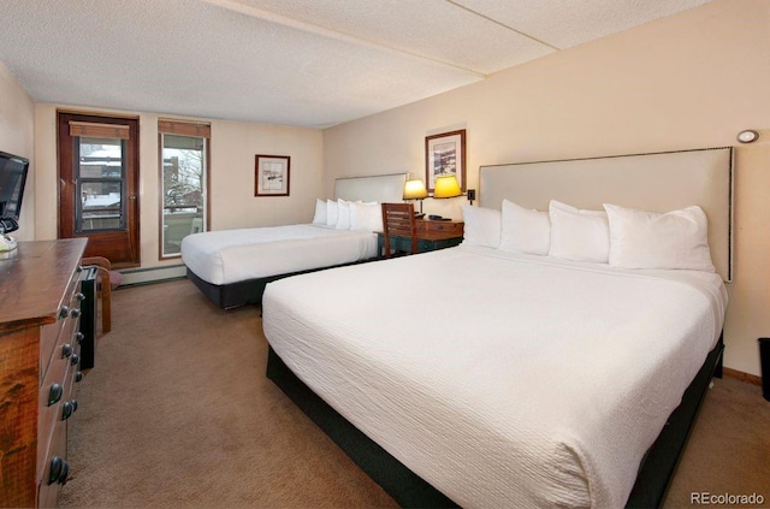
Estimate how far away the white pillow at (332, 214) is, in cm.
546.5
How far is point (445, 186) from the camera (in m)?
4.086
